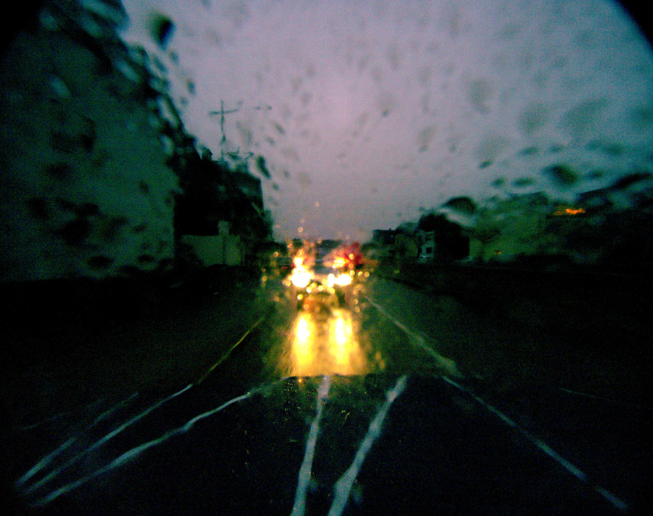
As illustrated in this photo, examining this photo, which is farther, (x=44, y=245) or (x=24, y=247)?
(x=44, y=245)

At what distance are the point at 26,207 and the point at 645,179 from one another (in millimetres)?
37251

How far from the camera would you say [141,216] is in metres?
9.58

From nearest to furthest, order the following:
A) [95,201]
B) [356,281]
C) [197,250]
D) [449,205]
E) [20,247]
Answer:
[20,247], [95,201], [356,281], [197,250], [449,205]

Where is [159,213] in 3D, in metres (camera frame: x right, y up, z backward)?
(-7.75, 2.18, -10.56)

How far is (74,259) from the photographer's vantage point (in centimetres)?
709

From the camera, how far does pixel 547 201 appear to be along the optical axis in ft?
81.5

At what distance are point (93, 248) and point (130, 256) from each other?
1.46 metres

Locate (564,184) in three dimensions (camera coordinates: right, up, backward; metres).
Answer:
(25.22, 8.09, -24.46)

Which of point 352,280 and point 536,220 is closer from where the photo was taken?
point 352,280

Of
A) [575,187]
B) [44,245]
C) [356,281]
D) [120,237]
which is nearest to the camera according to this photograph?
[44,245]

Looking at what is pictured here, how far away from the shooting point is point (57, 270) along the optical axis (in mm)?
6649

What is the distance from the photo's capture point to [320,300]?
309 inches

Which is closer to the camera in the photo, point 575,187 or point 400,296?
point 400,296

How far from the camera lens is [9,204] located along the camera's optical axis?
18.5ft

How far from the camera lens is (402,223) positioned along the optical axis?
60464 mm

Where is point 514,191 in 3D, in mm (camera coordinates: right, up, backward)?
(22049, 8165, -27156)

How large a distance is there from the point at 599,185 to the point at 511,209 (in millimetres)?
7046

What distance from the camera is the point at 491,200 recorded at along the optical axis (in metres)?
30.1

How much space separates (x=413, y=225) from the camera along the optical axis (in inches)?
2327

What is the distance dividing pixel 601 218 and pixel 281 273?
33490mm

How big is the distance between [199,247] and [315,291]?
50.8ft

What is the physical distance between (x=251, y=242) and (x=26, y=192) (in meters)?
13.9
